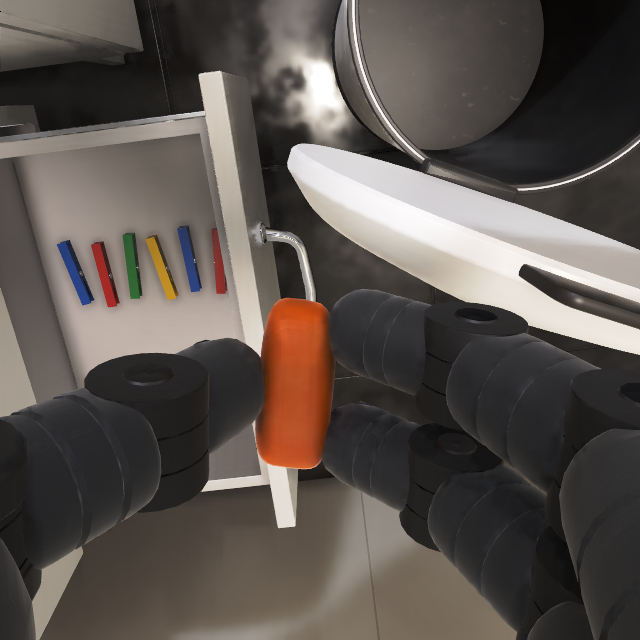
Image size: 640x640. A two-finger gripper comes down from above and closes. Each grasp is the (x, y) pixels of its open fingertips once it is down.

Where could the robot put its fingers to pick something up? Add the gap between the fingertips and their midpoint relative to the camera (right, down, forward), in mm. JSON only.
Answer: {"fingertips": [[176, 260], [205, 255]], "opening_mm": 34, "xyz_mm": [-143, -69, 677]}

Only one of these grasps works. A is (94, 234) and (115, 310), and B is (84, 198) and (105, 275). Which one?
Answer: A

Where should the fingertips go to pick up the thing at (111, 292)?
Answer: [[92, 275], [121, 271]]

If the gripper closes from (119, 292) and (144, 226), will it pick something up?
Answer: No

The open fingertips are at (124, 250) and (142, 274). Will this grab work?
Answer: No

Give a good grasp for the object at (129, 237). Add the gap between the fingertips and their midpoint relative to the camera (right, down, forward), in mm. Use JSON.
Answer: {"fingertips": [[119, 265], [148, 264]], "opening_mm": 33, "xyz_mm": [-206, -61, 679]}

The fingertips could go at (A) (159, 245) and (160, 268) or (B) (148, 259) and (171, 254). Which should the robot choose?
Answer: B

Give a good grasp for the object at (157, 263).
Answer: [[149, 270], [178, 263]]

